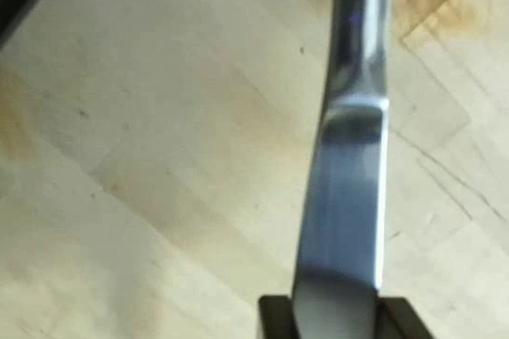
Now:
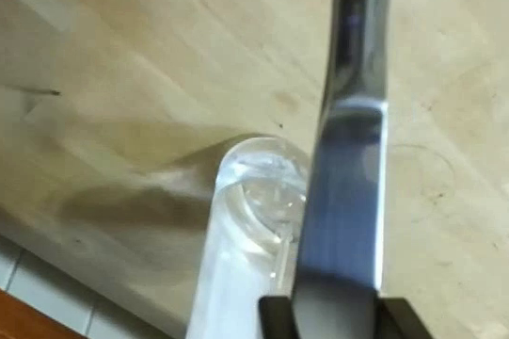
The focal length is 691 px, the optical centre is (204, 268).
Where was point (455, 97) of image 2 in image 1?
out of view
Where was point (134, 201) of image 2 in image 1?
out of view
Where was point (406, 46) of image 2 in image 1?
out of view
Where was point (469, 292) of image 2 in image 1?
out of view
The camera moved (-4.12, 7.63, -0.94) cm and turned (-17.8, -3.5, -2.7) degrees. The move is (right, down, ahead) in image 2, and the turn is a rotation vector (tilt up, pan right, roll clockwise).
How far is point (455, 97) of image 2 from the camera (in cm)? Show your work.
Same point in image 1: out of view, so can't triangulate
Depth ~ 36.1 cm
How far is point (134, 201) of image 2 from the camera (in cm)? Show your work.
Same point in image 1: out of view, so can't triangulate
Depth ~ 45.9 cm
